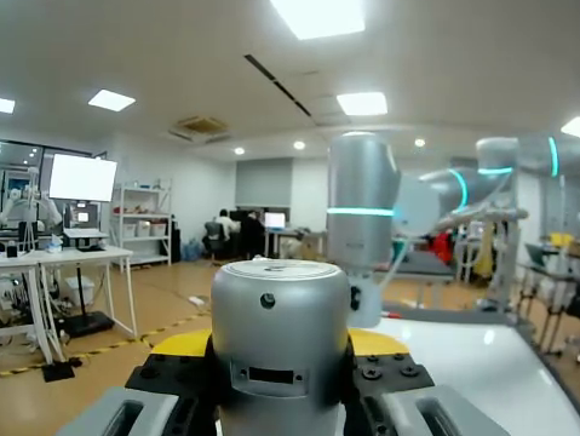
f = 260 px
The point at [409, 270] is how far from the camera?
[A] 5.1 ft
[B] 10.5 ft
[A] 5.1 ft
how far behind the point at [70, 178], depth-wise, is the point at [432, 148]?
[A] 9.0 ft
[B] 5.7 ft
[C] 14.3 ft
[A] 9.0 ft
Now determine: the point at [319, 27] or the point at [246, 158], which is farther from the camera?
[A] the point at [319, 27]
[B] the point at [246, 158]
[B] the point at [246, 158]
